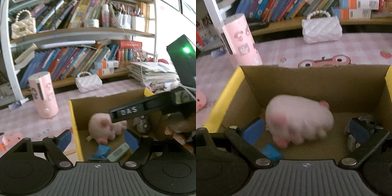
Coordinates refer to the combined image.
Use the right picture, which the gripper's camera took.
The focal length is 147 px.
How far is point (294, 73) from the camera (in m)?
0.21
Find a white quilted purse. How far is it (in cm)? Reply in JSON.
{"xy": [321, 30], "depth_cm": 42.3}
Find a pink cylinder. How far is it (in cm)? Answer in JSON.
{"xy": [240, 41], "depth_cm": 31.9}
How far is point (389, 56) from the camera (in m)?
0.37
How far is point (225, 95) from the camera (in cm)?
18.8
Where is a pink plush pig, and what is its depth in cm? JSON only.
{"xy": [299, 121], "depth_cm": 19.9}
